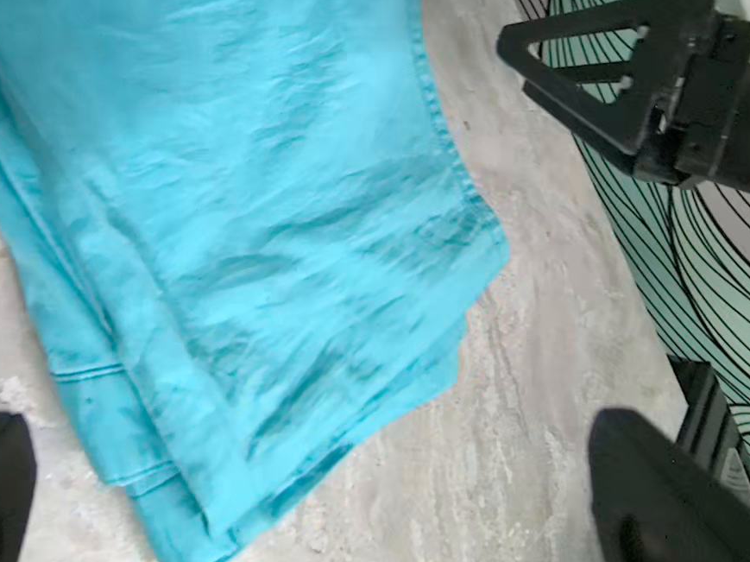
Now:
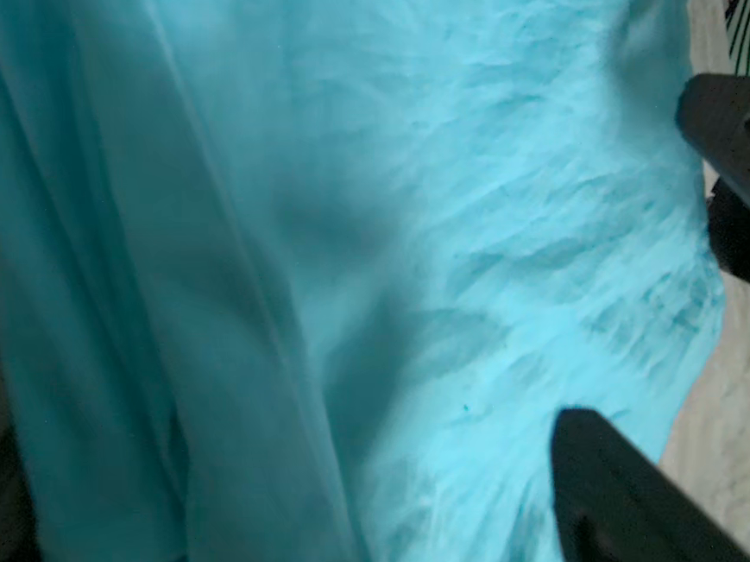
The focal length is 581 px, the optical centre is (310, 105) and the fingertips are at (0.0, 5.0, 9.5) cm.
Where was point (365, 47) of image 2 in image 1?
[176, 142]
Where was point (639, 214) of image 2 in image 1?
[397, 184]
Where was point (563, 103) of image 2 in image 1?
[318, 136]
